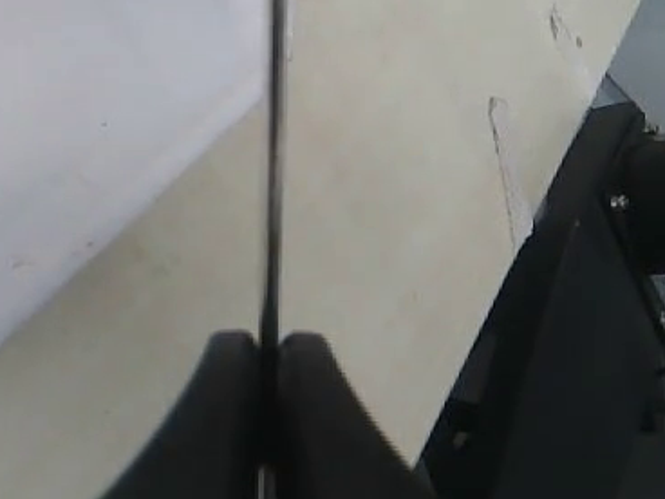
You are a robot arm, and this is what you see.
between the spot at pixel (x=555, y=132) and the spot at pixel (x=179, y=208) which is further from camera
The spot at pixel (x=555, y=132)
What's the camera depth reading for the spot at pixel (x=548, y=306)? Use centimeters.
Roughly 40.8cm
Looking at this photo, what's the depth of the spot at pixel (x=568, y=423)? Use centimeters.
Roughly 43.5cm
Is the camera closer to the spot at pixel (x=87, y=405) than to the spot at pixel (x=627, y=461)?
Yes
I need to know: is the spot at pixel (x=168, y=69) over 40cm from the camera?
No
